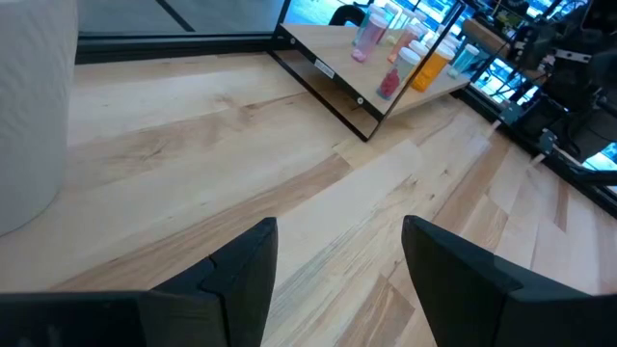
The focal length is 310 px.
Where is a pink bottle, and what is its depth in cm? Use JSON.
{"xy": [378, 24], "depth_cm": 41.7}
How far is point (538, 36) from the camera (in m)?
0.446
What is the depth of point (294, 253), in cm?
24.8
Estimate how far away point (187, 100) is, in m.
0.313
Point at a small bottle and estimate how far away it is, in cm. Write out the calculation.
Location: (408, 59)
Opposite edges: (381, 95), (412, 52)
Size in the image = √((412 − 381)² + (95 − 52)²) = 53 px
Actual size ≈ 6.2 cm
Depth = focal length × actual size / size in the image = 310 × 6.2 / 53 = 36.3 cm
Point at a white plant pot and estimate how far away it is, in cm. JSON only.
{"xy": [37, 20], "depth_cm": 11.3}
